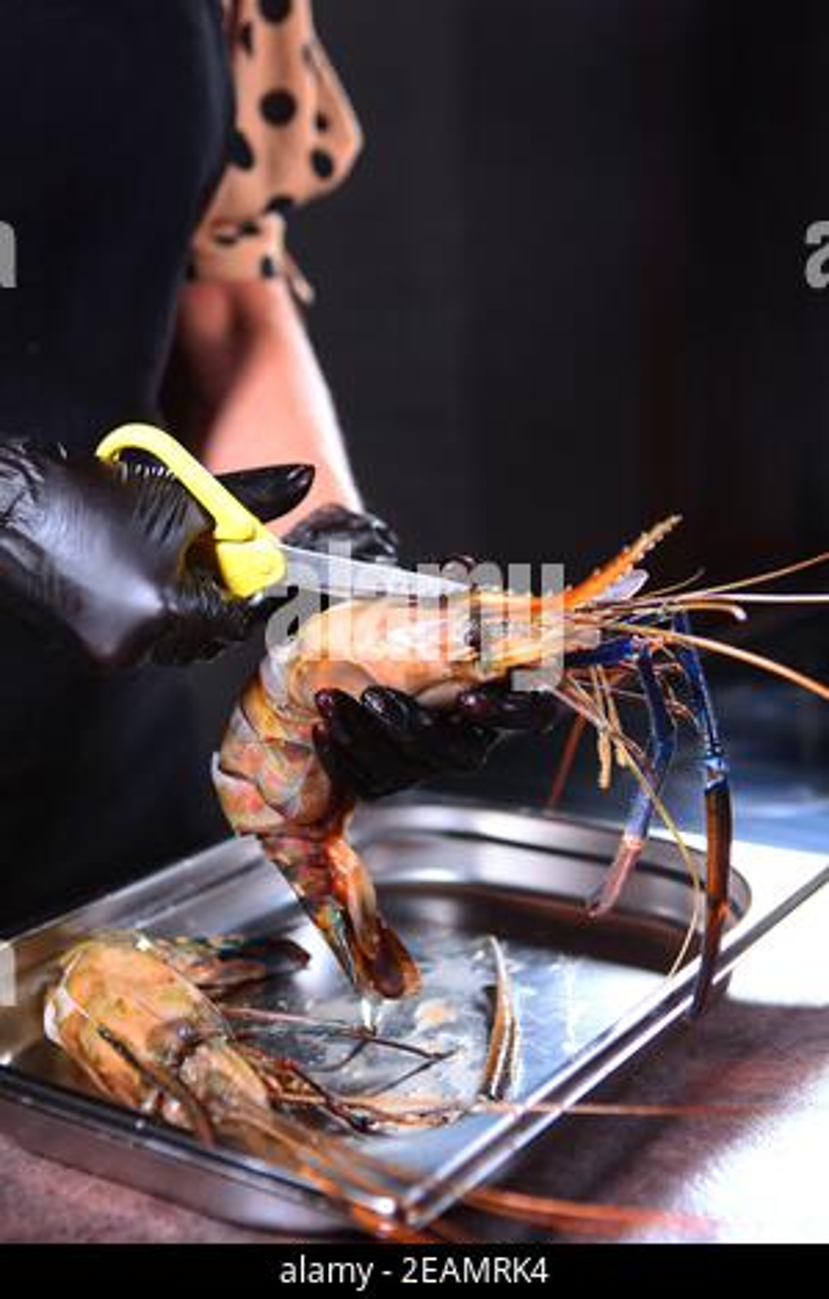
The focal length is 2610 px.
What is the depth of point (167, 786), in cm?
162.0
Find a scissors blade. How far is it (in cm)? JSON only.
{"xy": [360, 576], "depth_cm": 123.4}
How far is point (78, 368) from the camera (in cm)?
151.6
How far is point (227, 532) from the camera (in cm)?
118.4
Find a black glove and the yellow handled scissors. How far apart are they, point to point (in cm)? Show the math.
Black glove: at (393, 717), depth ≈ 125.7 cm
Yellow handled scissors: at (258, 543), depth ≈ 118.8 cm
Offset in the image plane ≈ 10.2 cm
Depth offset = 125.7 − 118.8 = 6.9 cm
Total distance = √(offset in the image plane² + depth offset²) = √(10.2² + 6.9²) = 12.3 cm
